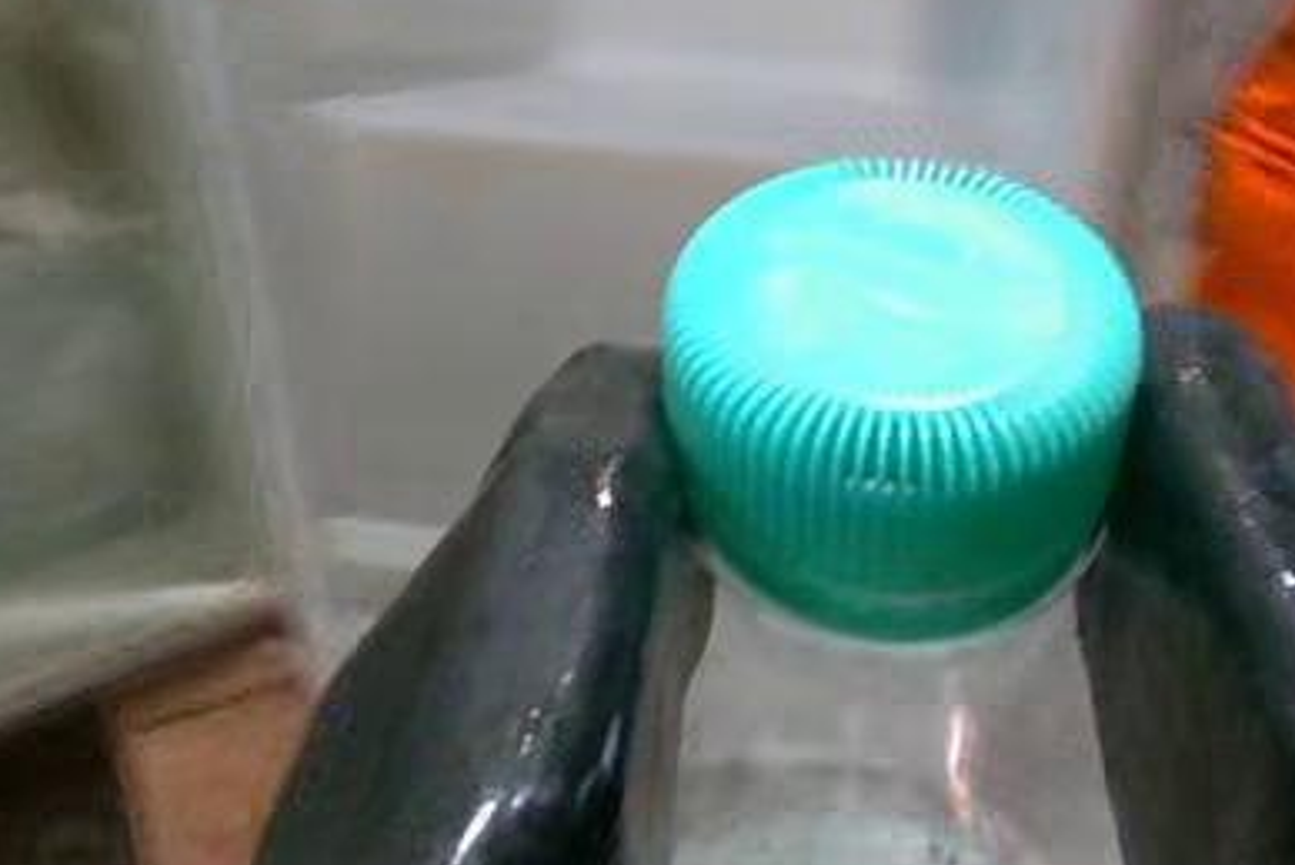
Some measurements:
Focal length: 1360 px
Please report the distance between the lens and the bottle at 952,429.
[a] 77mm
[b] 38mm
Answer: a
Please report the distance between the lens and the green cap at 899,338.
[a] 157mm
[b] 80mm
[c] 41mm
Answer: b
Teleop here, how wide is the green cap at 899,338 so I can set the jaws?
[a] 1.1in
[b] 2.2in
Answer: a
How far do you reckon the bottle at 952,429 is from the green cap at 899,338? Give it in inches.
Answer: 0.3in.
